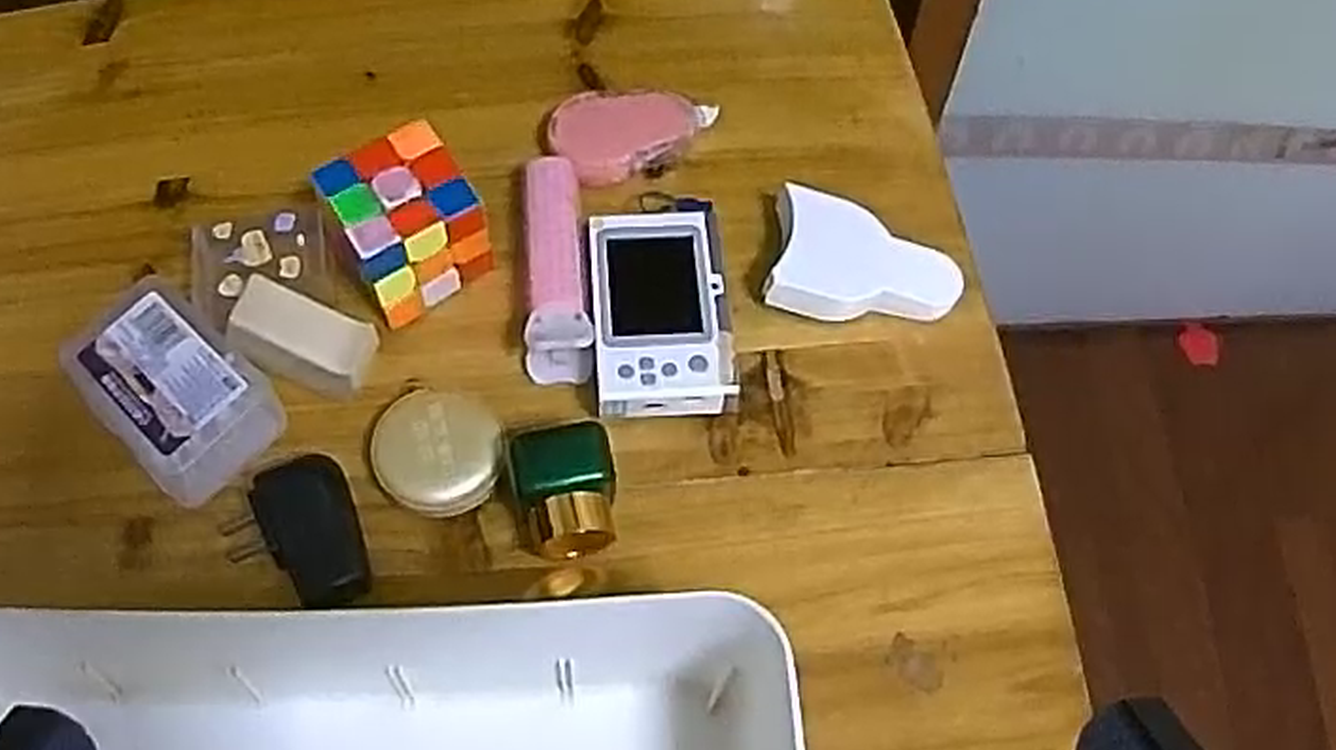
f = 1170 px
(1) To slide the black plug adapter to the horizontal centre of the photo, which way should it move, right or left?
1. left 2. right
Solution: 2
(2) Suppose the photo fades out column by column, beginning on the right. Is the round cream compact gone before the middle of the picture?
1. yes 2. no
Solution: 2
